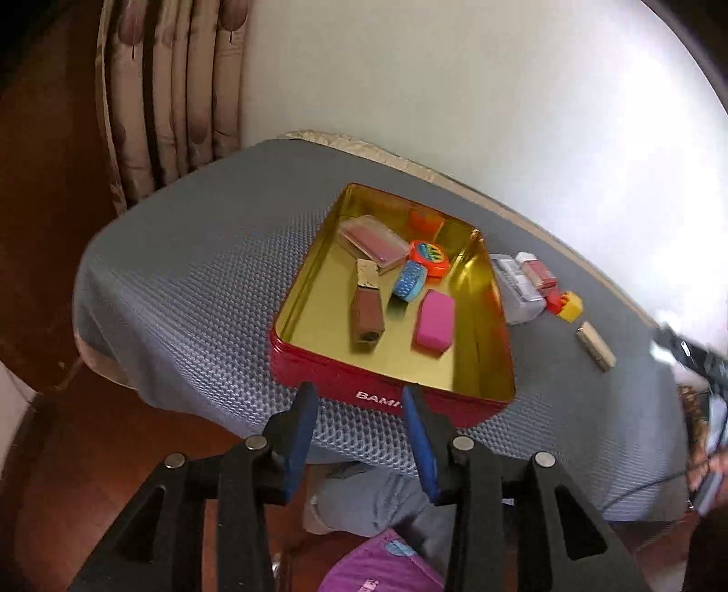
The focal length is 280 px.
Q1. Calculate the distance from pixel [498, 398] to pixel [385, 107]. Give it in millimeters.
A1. They're about 622 millimeters apart.

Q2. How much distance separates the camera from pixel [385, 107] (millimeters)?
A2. About 505 millimeters.

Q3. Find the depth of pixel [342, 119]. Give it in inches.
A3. Somewhere near 22.3 inches.

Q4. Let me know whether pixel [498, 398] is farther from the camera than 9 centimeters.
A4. yes

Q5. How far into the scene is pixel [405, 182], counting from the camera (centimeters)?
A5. The camera is 46.5 centimeters from pixel [405, 182].

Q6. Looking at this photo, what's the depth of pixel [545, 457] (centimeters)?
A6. I'd say 6.1 centimeters.

